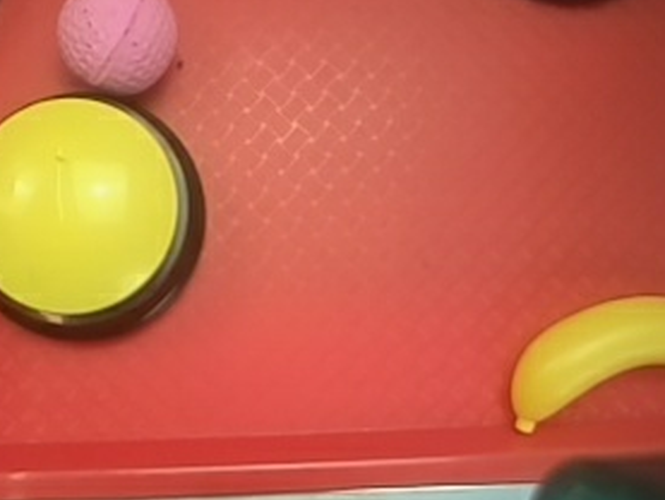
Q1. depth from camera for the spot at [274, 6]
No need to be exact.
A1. 30 cm.

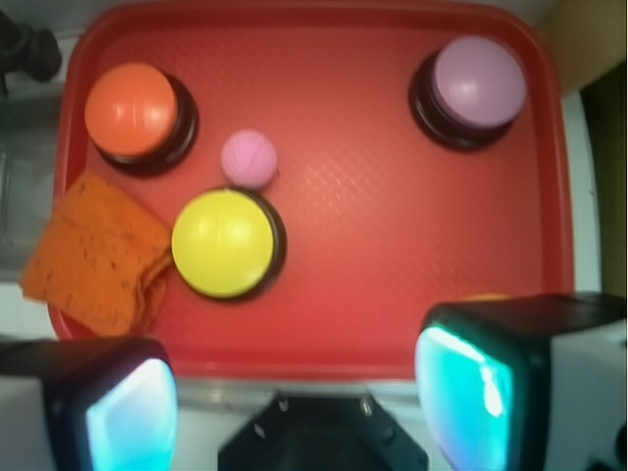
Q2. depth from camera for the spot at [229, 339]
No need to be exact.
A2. 25 cm.

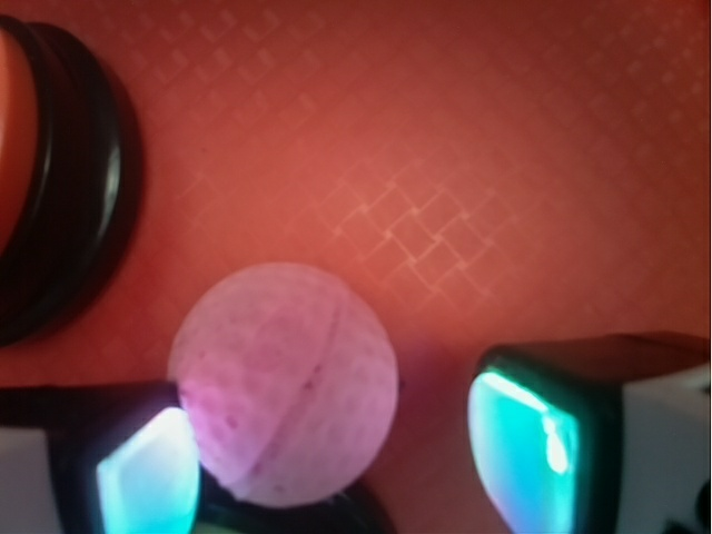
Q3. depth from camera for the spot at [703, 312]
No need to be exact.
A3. 8 cm.

